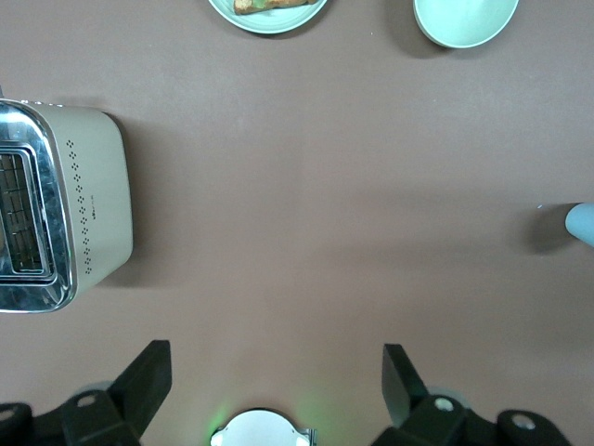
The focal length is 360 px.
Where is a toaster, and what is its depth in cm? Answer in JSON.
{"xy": [65, 188], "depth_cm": 40.9}
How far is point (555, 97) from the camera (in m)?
0.538
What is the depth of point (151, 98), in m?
0.542
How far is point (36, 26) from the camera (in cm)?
51.8
